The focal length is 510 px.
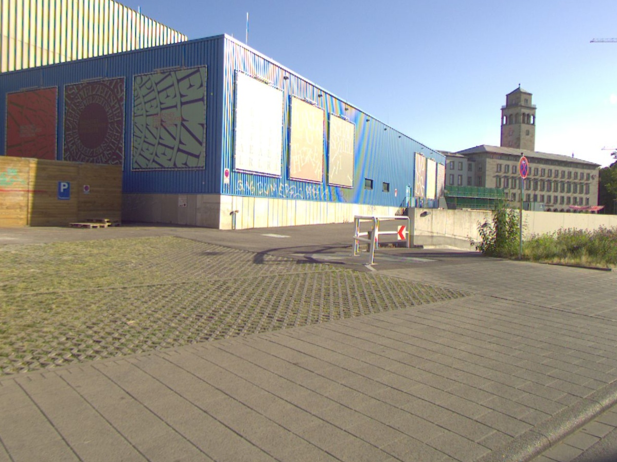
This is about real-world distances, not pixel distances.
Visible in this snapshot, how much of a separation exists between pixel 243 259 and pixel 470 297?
5.07m

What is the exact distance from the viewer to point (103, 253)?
1129 centimetres

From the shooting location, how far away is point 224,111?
71.2ft

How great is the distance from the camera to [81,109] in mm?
25311

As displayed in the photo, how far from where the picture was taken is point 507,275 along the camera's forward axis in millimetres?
10808

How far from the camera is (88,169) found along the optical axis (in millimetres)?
20437

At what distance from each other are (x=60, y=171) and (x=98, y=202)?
202cm

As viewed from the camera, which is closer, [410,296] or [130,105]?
[410,296]

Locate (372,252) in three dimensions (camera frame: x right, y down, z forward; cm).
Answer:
(186, 60, 1518)

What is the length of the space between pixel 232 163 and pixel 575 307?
659 inches

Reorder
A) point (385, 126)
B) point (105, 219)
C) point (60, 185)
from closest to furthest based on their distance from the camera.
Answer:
point (60, 185) < point (105, 219) < point (385, 126)

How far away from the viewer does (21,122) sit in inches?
1075

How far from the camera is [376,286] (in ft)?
28.6

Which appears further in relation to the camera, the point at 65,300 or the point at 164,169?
the point at 164,169

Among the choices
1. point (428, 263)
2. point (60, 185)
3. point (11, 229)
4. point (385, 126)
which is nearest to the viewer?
point (428, 263)

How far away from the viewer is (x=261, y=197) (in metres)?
24.7

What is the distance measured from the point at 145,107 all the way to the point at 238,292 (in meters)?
18.4

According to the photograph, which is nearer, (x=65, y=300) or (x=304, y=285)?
(x=65, y=300)

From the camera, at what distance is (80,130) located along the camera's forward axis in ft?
83.2

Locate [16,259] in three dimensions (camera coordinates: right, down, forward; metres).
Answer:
(-5.73, 0.55, 9.73)

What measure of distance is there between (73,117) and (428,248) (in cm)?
1897

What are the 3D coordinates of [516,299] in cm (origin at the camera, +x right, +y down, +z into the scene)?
(328, 104, 831)

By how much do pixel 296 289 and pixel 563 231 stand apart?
42.9 ft
